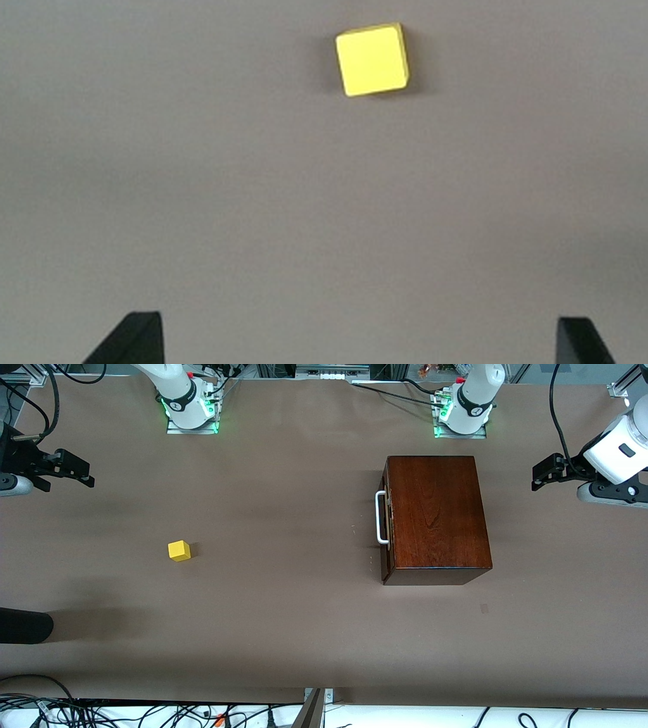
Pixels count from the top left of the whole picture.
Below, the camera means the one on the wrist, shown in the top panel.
The yellow block at pixel x=372, y=61 measures five centimetres across.
The yellow block at pixel x=372, y=61 lies at roughly fifty-three centimetres from the camera.
